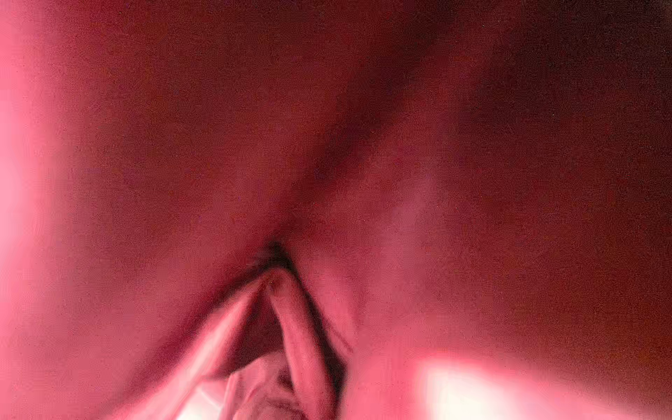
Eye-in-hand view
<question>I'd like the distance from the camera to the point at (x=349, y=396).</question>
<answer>Estimated at 6.3 centimetres.</answer>
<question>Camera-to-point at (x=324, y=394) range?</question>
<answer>Maybe 6.4 centimetres.</answer>
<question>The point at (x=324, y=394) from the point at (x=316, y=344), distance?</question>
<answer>Around 1.9 centimetres, point to point.</answer>
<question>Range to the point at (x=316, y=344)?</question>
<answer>I'd say 8.3 centimetres.</answer>
